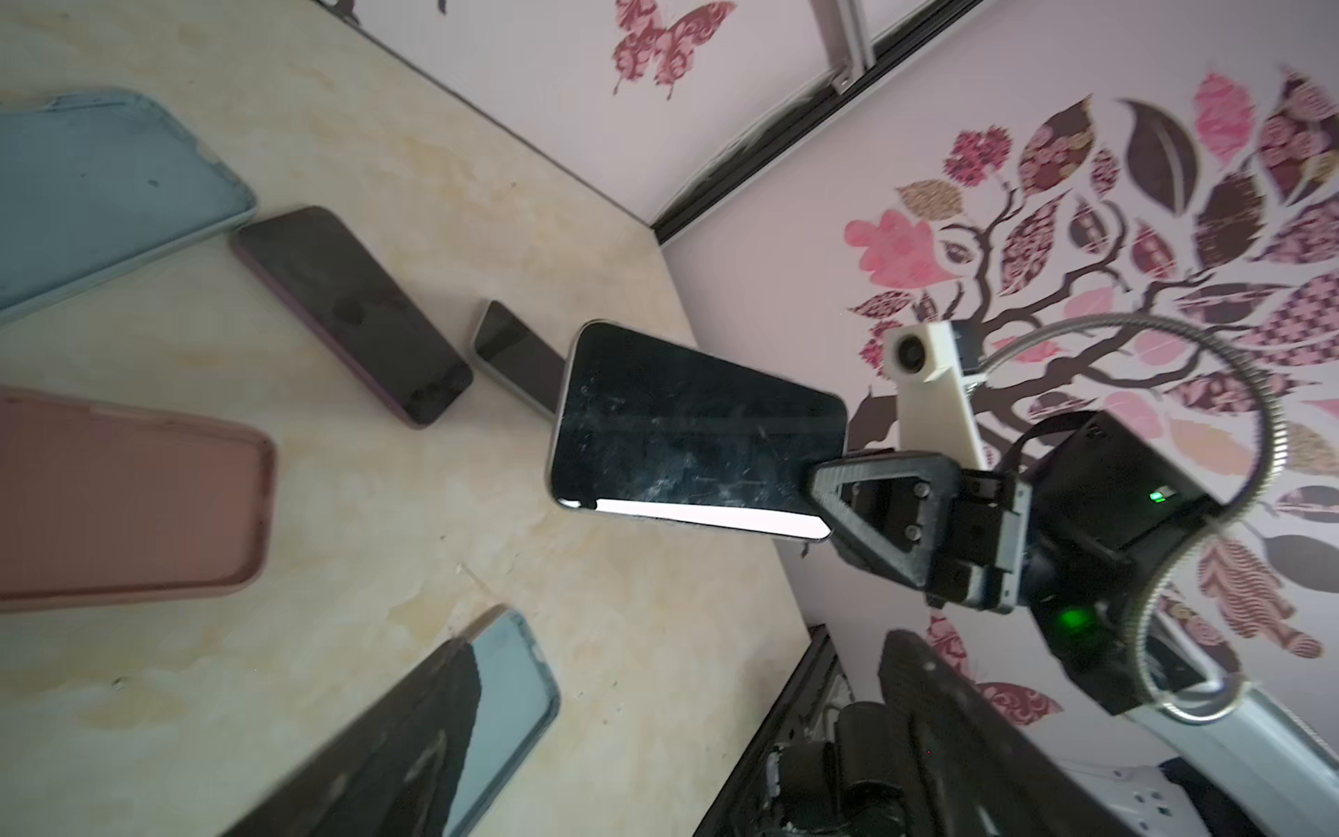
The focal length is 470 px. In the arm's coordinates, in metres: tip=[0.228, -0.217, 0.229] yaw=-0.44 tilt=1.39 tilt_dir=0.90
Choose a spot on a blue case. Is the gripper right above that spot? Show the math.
Blue case: at (169, 201)
Spot straight below the gripper: (243, 807)
Gap right in the picture ~ -0.168 m
Gap up in the picture ~ 0.219 m
Picture right, in the arm's axes = (cos(yaw), sin(yaw)) = (cos(-0.44), sin(-0.44)) = (0.905, -0.426)
Picture up, in the arm's axes = (-sin(yaw), cos(yaw)) = (0.426, 0.905)
Move = gap right * picture right + gap up * picture up = -0.168 * (0.905, -0.426) + 0.219 * (0.426, 0.905) = (-0.059, 0.270) m
Target = tip + move = (0.228, -0.217) + (-0.059, 0.270) = (0.169, 0.053) m
Length of the move = sqrt((-0.059)**2 + 0.270**2) = 0.276 m
Lined up (within 0.02 m)? 0.276 >= 0.02, so no
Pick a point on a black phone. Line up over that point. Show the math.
Black phone: at (509, 347)
Spot straight below the gripper: (243, 807)
Gap right in the picture ~ 0.027 m
Gap up in the picture ~ 0.297 m
Picture right, in the arm's axes = (cos(yaw), sin(yaw)) = (cos(-0.44), sin(-0.44)) = (0.905, -0.426)
Picture up, in the arm's axes = (-sin(yaw), cos(yaw)) = (0.426, 0.905)
Move = gap right * picture right + gap up * picture up = 0.027 * (0.905, -0.426) + 0.297 * (0.426, 0.905) = (0.151, 0.257) m
Target = tip + move = (0.228, -0.217) + (0.151, 0.257) = (0.379, 0.040) m
Length of the move = sqrt(0.151**2 + 0.257**2) = 0.298 m
Lined up already (within 0.02 m)? 0.298 >= 0.02, so no
